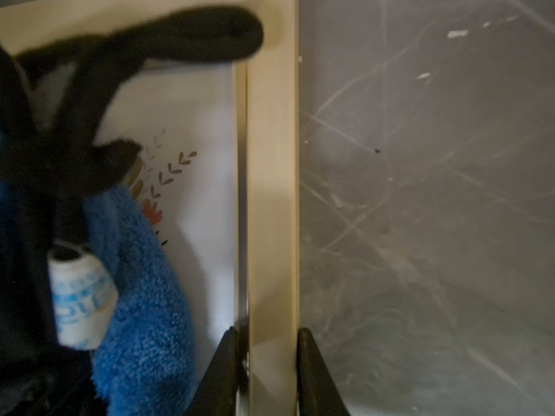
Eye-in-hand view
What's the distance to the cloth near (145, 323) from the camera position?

80 millimetres

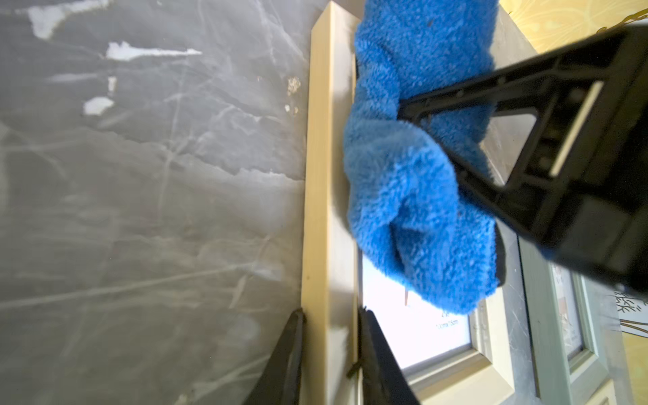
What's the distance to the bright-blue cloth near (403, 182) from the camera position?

75 millimetres

